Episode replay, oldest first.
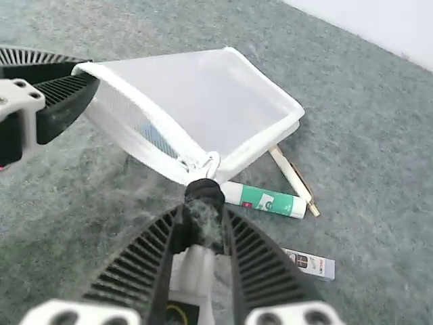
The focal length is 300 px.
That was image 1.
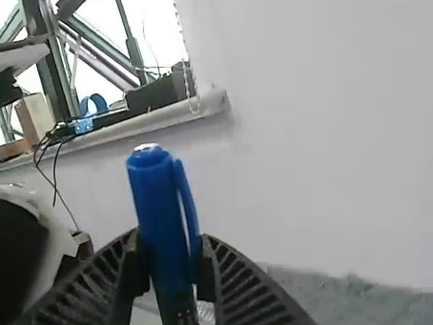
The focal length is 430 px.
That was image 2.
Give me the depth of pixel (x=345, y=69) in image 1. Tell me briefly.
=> Roughly 39.8 cm from the viewpoint.
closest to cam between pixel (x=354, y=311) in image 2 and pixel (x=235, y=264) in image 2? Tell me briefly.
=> Pixel (x=235, y=264) in image 2 is nearer.
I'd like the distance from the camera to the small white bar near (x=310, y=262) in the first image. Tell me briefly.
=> Estimated at 26.1 cm.
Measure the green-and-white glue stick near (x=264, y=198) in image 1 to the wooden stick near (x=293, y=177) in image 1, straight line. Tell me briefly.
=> My estimate is 4.1 cm.
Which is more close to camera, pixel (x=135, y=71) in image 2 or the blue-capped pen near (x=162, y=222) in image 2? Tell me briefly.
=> The blue-capped pen near (x=162, y=222) in image 2, I think.
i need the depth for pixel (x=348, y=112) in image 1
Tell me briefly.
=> I'd say 36.1 cm.
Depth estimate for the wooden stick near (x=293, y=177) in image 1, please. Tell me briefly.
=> About 29.7 cm.
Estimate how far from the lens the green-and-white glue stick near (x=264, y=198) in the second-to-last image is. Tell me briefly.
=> Approximately 27.5 cm.
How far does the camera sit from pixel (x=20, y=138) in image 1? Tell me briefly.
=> Maybe 15.7 cm.
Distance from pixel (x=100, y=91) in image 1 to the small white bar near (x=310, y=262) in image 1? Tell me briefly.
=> 21.4 cm or so.
